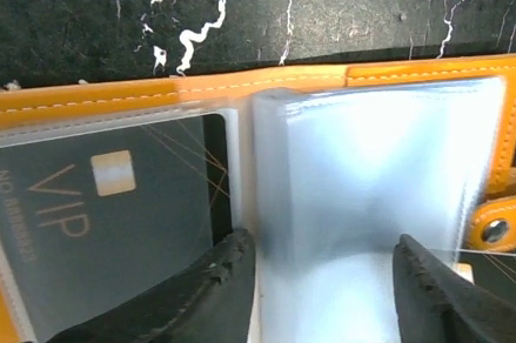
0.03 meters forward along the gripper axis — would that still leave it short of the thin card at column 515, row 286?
No

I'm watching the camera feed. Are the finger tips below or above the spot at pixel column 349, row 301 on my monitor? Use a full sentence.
In the image, the finger tips are above the spot at pixel column 349, row 301.

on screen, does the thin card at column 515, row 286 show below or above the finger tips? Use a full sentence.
The thin card at column 515, row 286 appears below the finger tips in the image.

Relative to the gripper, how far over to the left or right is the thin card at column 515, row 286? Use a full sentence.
Laterally, the thin card at column 515, row 286 lies away from the gripper tips by 3.1 inches right.

